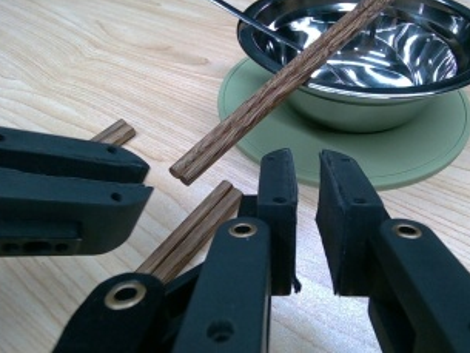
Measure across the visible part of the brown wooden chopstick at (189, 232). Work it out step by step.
Real size ≈ 1.4 cm
Opposite edges: (180, 224), (203, 245)
Size in pixels = √((203 - 180)² + (245 - 224)²) = 31 px
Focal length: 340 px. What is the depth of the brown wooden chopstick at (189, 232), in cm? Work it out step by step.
Distance = focal length · real size / size in pixels = 340 · 1.4 / 31 = 15.4 cm
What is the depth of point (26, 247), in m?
0.087
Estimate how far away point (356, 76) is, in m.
0.214
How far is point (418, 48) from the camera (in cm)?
20.9
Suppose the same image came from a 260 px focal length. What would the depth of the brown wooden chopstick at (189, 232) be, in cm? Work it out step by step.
Distance = focal length · real size / size in pixels = 260 · 1.4 / 31 = 11.7 cm
